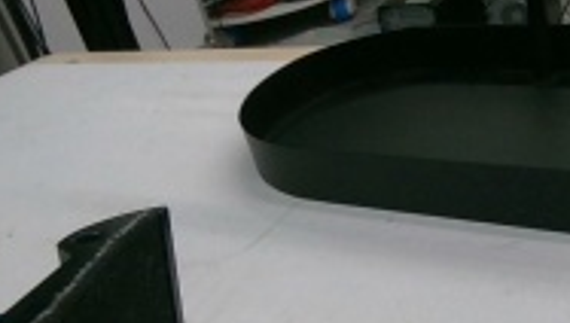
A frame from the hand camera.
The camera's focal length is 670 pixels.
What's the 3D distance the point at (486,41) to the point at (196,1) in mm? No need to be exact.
approximately 2136 mm

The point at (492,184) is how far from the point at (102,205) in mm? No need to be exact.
approximately 226 mm

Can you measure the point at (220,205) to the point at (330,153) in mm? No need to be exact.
approximately 77 mm

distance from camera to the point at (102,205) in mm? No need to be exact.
approximately 392 mm

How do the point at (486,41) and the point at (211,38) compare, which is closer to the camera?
the point at (486,41)

